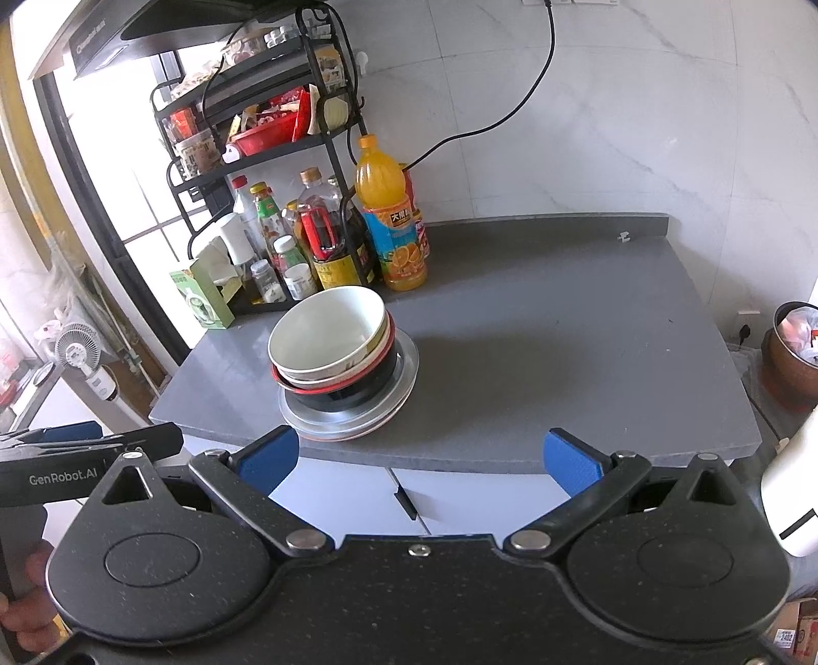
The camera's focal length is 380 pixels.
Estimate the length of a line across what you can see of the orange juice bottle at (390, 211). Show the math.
Real size ≈ 7.8 cm
Endpoints: (365, 219), (410, 205)
Size in pixels = √((410 - 365)² + (219 - 205)²) = 47 px
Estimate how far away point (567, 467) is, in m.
0.107
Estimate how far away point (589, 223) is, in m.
0.687
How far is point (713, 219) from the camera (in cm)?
60.8
